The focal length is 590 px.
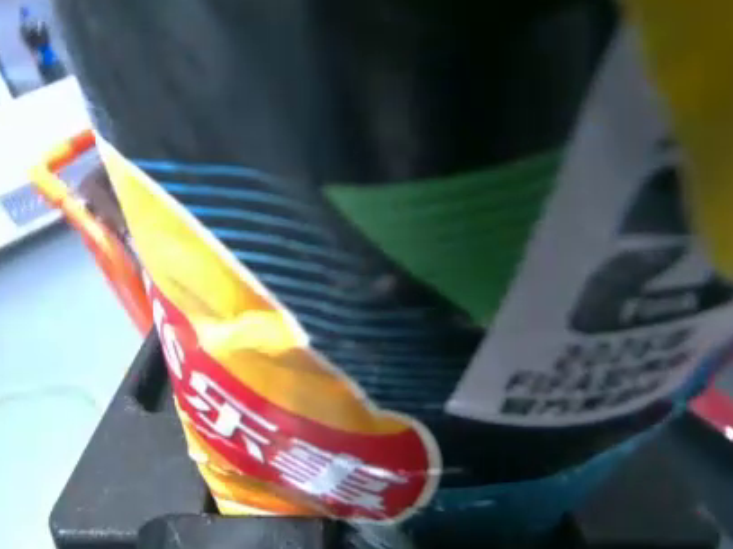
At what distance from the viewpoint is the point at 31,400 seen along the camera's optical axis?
133.2 centimetres

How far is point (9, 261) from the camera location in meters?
1.664

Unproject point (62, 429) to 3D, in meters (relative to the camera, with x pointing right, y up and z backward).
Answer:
(-0.687, -0.350, -1.277)

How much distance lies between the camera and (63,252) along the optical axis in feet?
5.465

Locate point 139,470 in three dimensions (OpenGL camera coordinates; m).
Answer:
(-0.029, -0.025, -0.073)

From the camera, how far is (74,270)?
63.58 inches

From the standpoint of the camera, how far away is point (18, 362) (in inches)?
55.53

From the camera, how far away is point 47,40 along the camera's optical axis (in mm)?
1555

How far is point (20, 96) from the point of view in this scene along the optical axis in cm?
159.1

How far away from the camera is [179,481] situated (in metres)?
0.072

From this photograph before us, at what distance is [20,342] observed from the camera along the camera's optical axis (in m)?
1.456
